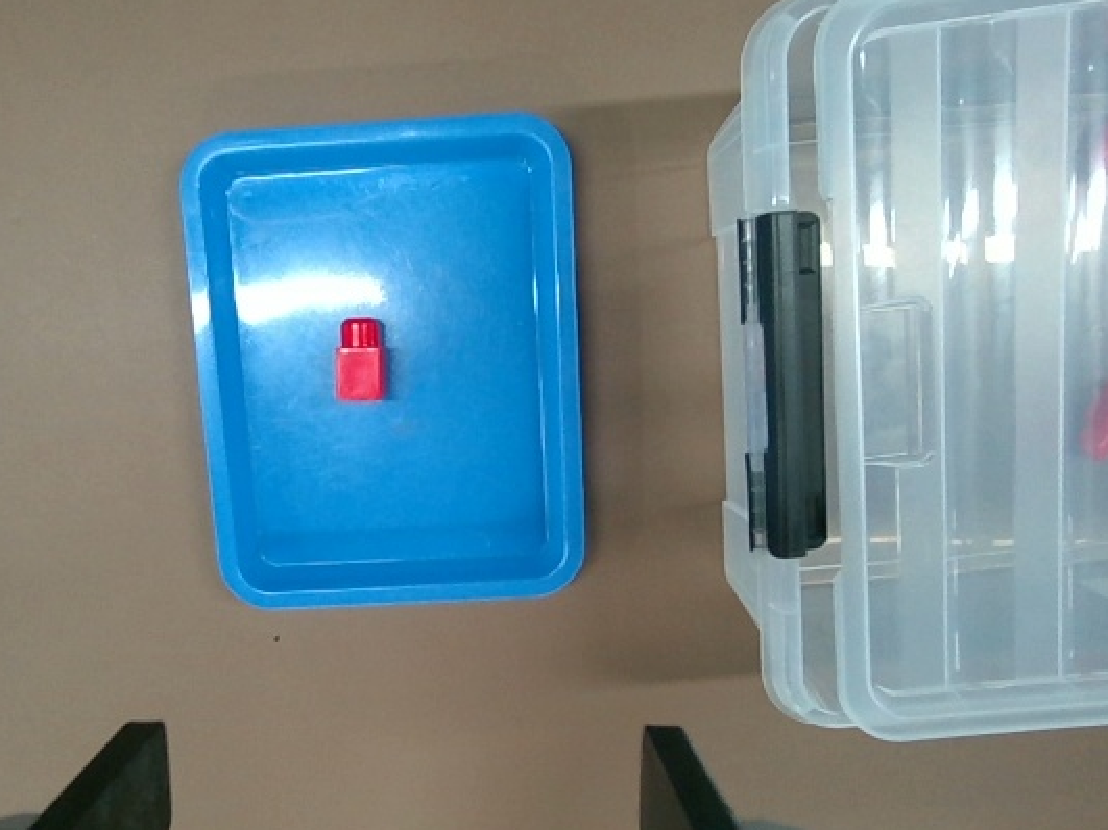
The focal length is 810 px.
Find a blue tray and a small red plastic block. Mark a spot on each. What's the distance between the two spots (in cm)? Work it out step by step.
Blue tray: at (437, 491), depth ≈ 60.0 cm
Small red plastic block: at (362, 334), depth ≈ 56.1 cm
Gap across the image ≈ 12.1 cm
Depth gap = 60.0 − 56.1 = 3.9 cm
Straight-line distance = √(gap across the image² + depth gap²) = √(12.1² + 3.9²) = 12.7 cm
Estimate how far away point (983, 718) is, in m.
0.439
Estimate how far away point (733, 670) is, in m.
0.620
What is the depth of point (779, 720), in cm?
62.6
